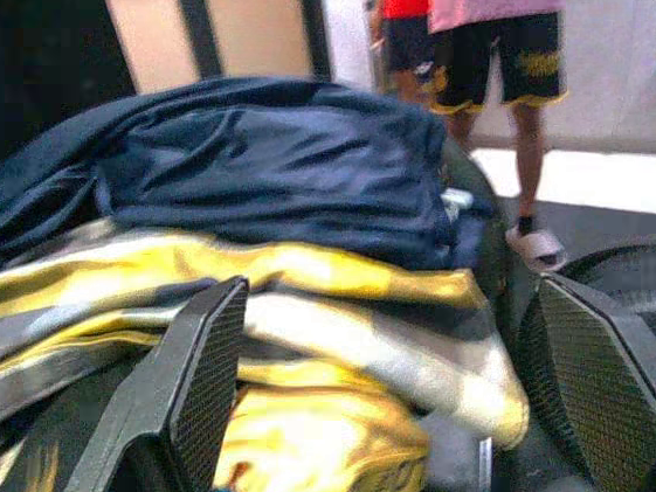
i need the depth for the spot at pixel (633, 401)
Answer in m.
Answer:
0.073m
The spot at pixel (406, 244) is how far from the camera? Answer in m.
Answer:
0.266m
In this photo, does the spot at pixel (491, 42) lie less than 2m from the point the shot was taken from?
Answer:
Yes
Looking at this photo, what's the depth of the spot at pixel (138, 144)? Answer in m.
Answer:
0.318m
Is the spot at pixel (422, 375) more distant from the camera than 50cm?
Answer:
No
